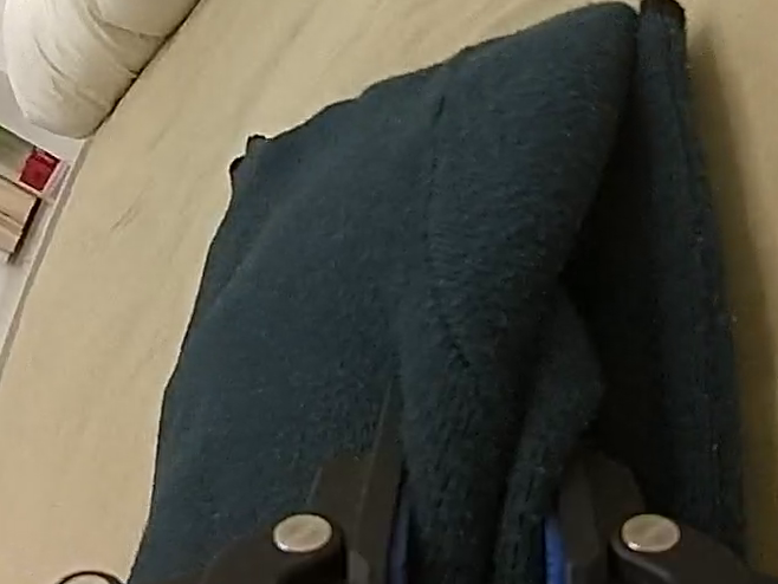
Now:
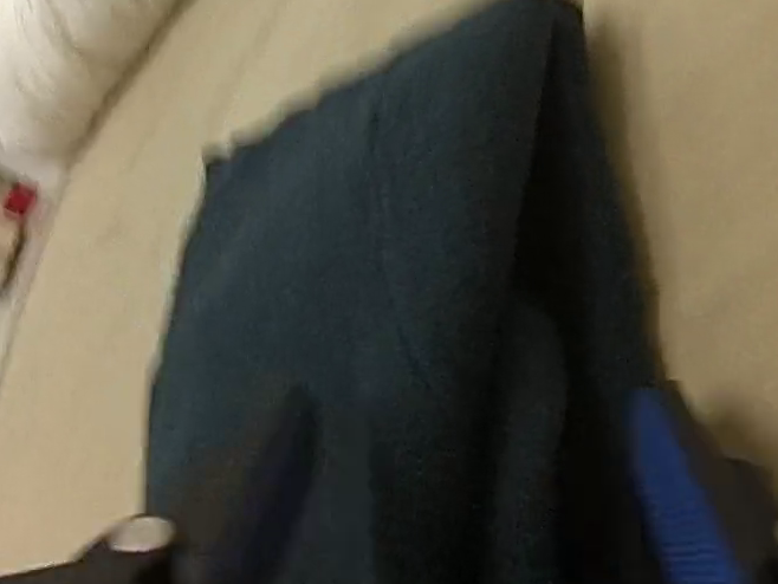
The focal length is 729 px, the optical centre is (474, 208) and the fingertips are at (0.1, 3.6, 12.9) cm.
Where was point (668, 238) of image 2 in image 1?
[777, 270]
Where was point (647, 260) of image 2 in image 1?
[753, 295]
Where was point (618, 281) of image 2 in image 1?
[708, 308]
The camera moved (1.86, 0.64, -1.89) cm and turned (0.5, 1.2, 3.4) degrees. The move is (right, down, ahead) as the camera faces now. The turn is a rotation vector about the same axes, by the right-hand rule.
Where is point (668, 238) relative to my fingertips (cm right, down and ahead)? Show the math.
Same point in image 1: (777, 270)
Lens distortion: too large to triangulate
Depth ~ 16.1 cm
Right of the camera = (x - centre x) * depth / focal length = (668 - 474) * 16.1 / 729 = 4.3 cm
Down from the camera = (y - centre y) * depth / focal length = (238 - 208) * 16.1 / 729 = 0.7 cm
From the fingertips = (right, down, depth) - fingertips = (4.3, 0.7, 16.1) - (0.1, 3.6, 12.9) = (4.2, -2.9, 3.2) cm
Between the fingers? no
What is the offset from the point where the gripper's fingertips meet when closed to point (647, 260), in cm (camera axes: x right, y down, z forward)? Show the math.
Same point in image 1: (753, 295)
Lens distortion: too large to triangulate
Depth ~ 16.2 cm
Right of the camera = (x - centre x) * depth / focal length = (647 - 474) * 16.2 / 729 = 3.8 cm
Down from the camera = (y - centre y) * depth / focal length = (260 - 208) * 16.2 / 729 = 1.2 cm
From the fingertips = (right, down, depth) - fingertips = (3.8, 1.2, 16.2) - (0.1, 3.6, 12.9) = (3.7, -2.4, 3.3) cm
Between the fingers? no
